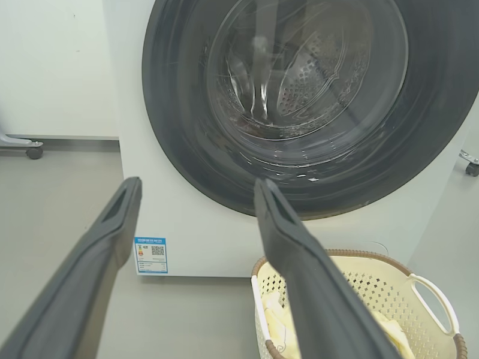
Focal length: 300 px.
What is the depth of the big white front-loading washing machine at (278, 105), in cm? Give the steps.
Actual size ≈ 51.9 cm
Endpoints: (119, 105), (471, 105)
Size in pixels = 471 − 119 = 352 px
Depth = focal length × actual size / size in pixels = 300 × 51.9 / 352 = 44.2 cm
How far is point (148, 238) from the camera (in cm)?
59.2
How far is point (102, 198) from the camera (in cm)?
93.5
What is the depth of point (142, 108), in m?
0.470
